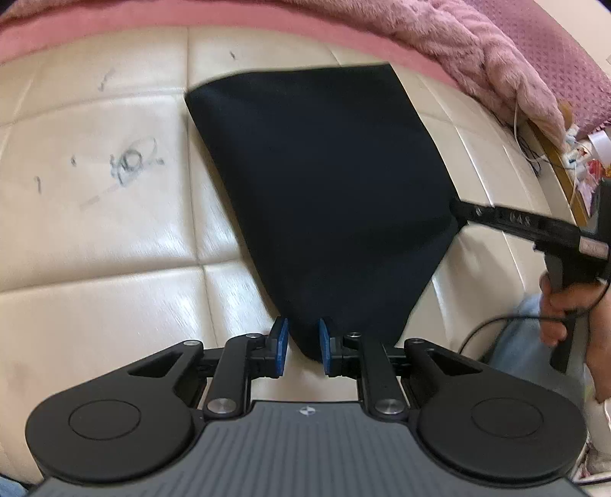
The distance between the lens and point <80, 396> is 0.049 meters.
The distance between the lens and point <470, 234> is 0.306 meters.
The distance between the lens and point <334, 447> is 0.047 meters.
